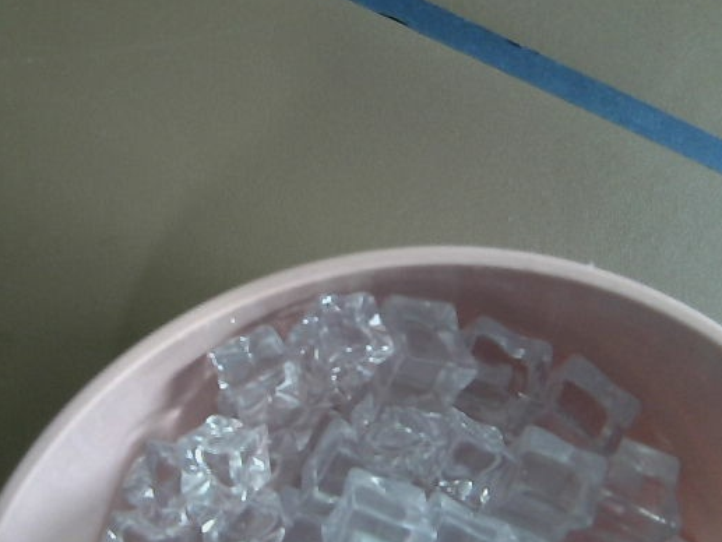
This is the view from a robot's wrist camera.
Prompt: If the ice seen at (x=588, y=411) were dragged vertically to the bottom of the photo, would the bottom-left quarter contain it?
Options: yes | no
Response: no

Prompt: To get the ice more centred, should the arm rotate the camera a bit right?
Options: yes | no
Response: yes

